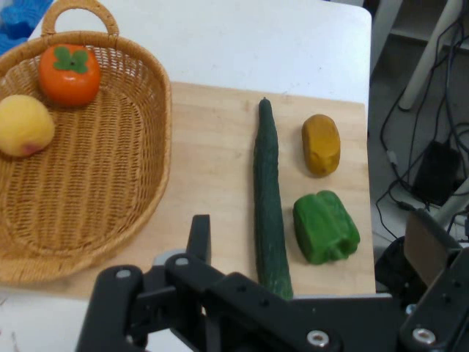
Input: Would lifting the orange persimmon straight up in the picture leave it on the right side of the image?
Output: no
Input: If a sheet slid horizontally across the camera's lens and covered the cucumber before the orange persimmon, which side did it come in from, left or right?
Output: right
Input: Would light from a torch held at the pale yellow fruit at pixel (26,124) have to travel left or right across the picture to reach the cucumber?
Output: right
Input: If the image were mirrored left-to-right, which side would the pale yellow fruit at pixel (26,124) be on relative to the pepper at pixel (327,236), left or right?
Output: right
